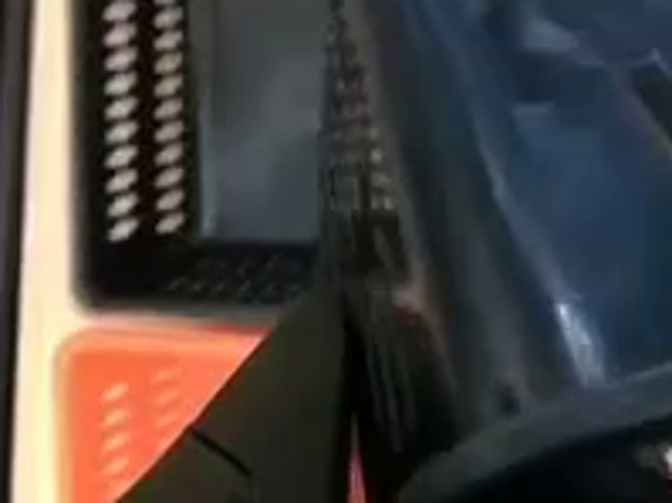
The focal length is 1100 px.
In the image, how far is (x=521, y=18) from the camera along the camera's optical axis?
87 mm

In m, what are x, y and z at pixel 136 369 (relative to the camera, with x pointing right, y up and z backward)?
(-0.054, -0.031, -0.294)

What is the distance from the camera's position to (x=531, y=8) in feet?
0.286

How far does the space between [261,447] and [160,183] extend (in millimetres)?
250

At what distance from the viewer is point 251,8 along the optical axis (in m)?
0.324

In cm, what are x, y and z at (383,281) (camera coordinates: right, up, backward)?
(0.4, -0.2, -8.9)

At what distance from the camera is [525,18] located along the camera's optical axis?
0.087 meters

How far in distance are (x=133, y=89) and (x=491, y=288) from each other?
0.253 metres

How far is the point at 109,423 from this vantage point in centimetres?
29.9

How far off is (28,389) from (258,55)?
150 mm

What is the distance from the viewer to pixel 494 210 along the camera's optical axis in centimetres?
7.6

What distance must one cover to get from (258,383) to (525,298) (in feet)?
0.076

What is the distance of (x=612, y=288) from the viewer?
7.2cm

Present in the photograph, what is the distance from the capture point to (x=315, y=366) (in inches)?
3.47

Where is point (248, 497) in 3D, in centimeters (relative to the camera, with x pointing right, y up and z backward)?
(-0.5, -1.5, -6.7)

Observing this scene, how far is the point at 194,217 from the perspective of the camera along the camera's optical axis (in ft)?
1.063
